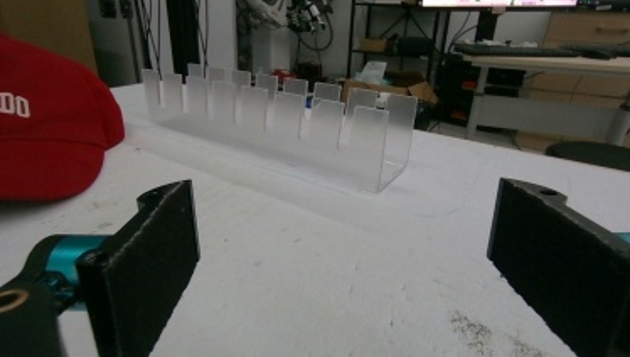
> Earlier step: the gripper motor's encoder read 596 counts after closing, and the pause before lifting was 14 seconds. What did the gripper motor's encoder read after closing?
It read 596 counts after closing.
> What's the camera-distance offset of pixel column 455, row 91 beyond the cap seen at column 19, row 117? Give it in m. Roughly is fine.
2.5 metres
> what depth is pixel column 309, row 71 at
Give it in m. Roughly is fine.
3.3 metres
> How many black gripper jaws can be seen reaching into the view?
Two jaws
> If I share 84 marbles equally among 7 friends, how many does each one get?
Each friend gets 12 marbles.
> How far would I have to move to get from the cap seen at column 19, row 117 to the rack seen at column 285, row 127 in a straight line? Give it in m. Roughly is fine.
0.2 metres
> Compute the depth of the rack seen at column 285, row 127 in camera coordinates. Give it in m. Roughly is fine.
0.3 metres
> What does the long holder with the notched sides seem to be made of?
It seems to be made of clear or frosted plastic, such as acrylic.
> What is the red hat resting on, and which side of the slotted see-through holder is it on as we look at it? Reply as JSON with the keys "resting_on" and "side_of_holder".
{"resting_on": "white table", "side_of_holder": "left"}
